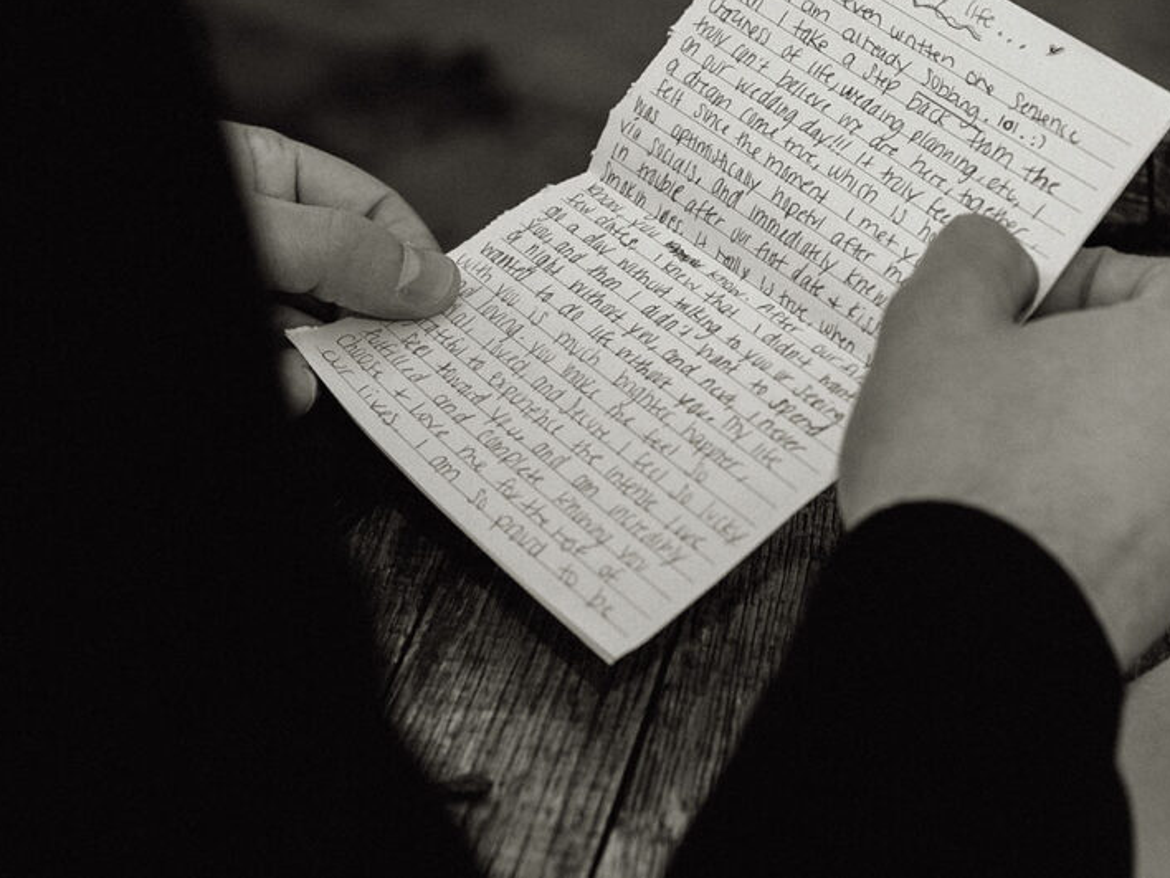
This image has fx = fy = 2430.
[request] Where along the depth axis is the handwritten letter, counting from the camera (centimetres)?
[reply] 53.4 centimetres
